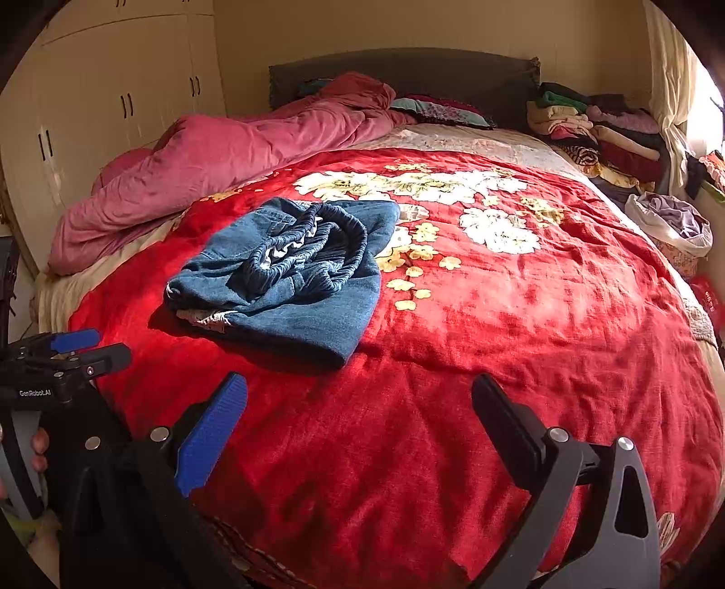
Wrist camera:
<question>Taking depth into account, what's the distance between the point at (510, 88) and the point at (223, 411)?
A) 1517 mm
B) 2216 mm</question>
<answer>B</answer>
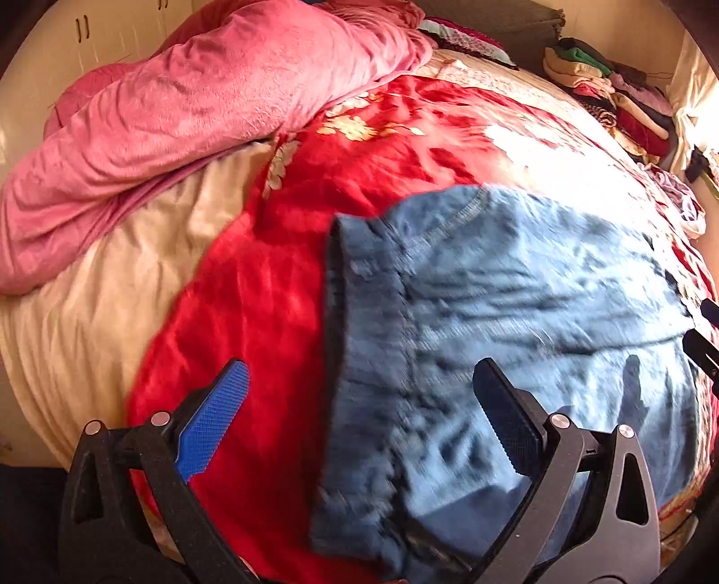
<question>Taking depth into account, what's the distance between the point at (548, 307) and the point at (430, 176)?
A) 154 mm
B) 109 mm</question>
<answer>A</answer>
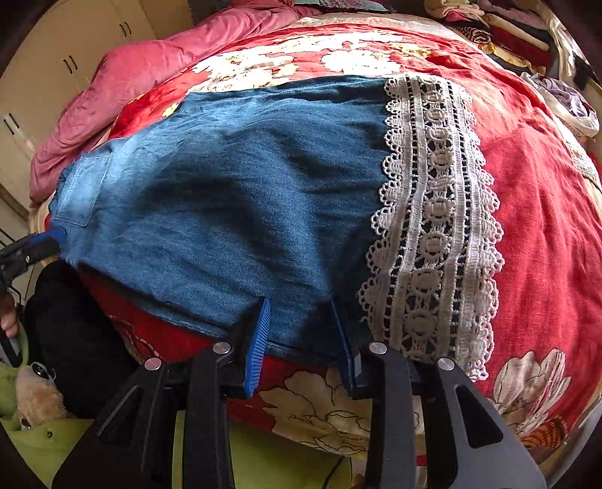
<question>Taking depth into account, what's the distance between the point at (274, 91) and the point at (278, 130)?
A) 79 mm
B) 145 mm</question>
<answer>A</answer>
